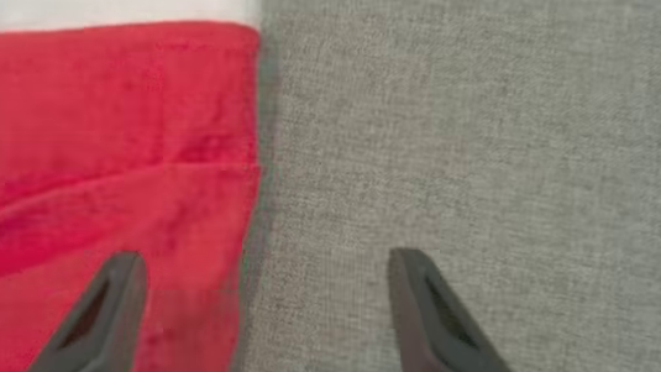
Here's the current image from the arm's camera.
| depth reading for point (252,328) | 15.6 cm |
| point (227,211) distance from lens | 14.4 cm |
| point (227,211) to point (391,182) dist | 4.7 cm |
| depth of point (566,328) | 15.7 cm |
